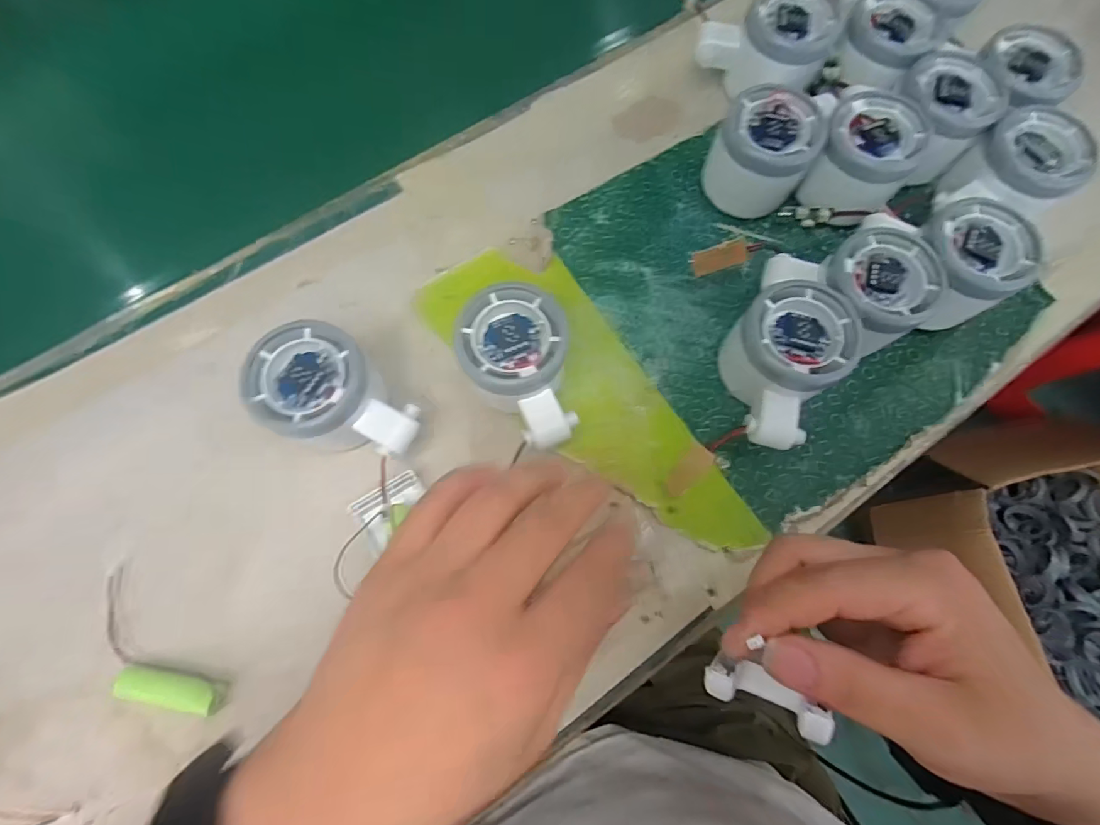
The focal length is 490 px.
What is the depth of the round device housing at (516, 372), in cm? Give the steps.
Opposite edges: (529, 284), (530, 445)
Actual size ~ 8.7 cm
Size in the image = sqrt((530 - 529)**2 + (445 - 284)**2) = 161 px
Distance from the camera = focal length * actual size / size in the image = 490 * 8.7 / 161 = 26.5 cm
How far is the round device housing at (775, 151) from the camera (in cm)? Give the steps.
Opposite edges: (794, 90), (730, 216)
Actual size ~ 8.9 cm
Size in the image = sqrt((794 - 730)**2 + (216 - 90)**2) = 141 px
Distance from the camera = focal length * actual size / size in the image = 490 * 8.9 / 141 = 30.9 cm
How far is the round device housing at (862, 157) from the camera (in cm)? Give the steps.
Opposite edges: (894, 94), (835, 226)
Actual size ~ 9.1 cm
Size in the image = sqrt((894 - 835)**2 + (226 - 94)**2) = 145 px
Distance from the camera = focal length * actual size / size in the image = 490 * 9.1 / 145 = 30.8 cm
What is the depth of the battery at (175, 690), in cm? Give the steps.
Opposite edges: (116, 676), (224, 700)
Actual size ~ 5.4 cm
Size in the image = sqrt((224 - 116)**2 + (700 - 676)**2) = 111 px
Distance from the camera = focal length * actual size / size in the image = 490 * 5.4 / 111 = 23.8 cm
